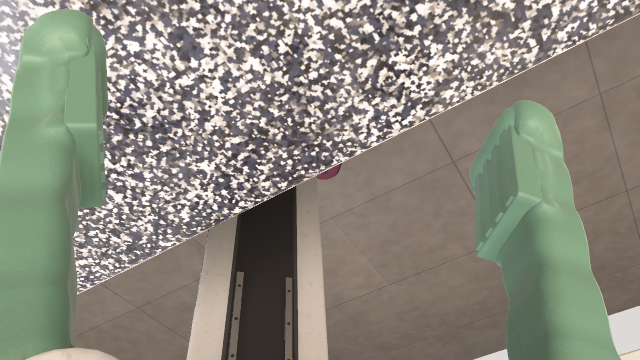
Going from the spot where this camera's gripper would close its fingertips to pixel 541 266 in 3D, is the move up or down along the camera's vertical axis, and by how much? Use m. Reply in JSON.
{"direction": "down", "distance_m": 0.037}

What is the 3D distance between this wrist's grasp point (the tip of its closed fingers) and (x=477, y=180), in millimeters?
52

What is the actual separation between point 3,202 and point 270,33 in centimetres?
26.2

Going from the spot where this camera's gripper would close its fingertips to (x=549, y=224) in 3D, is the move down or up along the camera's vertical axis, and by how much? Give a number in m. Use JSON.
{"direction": "down", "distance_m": 0.030}

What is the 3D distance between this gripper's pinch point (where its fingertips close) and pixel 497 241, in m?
0.06

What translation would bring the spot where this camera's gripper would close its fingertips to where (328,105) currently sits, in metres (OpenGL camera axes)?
(0.009, 0.033, -0.221)

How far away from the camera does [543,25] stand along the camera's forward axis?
322 mm

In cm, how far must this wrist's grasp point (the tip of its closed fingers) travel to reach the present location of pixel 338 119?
23.1

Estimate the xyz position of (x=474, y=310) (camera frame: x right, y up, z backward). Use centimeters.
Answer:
(65.3, -55.1, -210.3)

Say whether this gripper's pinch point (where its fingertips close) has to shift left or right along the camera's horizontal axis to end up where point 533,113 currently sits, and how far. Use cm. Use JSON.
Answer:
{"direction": "right", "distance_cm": 5.8}

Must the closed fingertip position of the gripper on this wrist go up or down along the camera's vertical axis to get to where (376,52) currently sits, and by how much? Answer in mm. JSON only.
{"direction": "up", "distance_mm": 64}

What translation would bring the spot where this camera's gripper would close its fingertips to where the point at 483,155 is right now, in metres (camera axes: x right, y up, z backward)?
(0.049, -0.013, -0.004)

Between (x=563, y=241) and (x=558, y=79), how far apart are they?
1456 mm

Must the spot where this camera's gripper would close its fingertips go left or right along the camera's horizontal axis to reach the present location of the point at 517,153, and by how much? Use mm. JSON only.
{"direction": "right", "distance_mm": 50}

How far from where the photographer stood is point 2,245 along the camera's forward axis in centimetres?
6.9

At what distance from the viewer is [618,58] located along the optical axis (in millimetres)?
1352

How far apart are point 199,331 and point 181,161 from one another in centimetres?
41.1

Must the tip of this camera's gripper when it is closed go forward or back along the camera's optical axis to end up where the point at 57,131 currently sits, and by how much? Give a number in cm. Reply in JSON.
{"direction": "back", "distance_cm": 4.6}

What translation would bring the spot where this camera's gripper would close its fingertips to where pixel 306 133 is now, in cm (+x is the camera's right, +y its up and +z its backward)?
(-0.7, 1.4, -23.6)

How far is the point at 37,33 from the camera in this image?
0.10 metres
